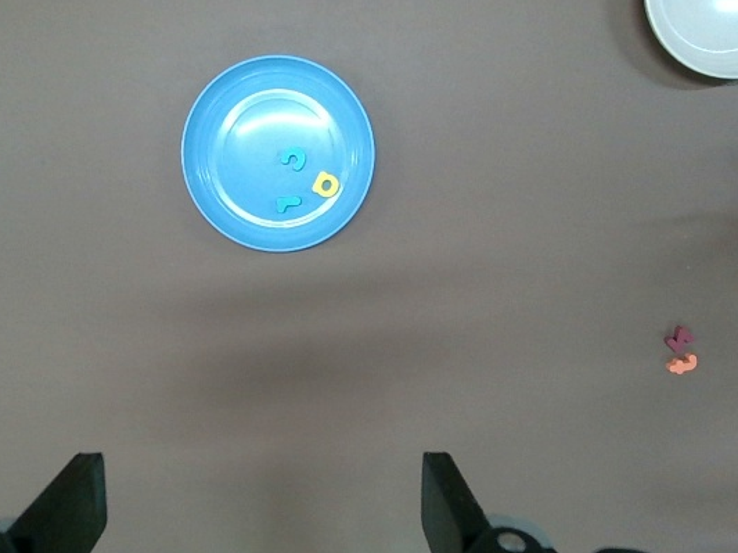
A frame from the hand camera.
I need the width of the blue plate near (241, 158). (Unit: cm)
19.9 cm

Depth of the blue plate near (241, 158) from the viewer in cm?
56.6 cm

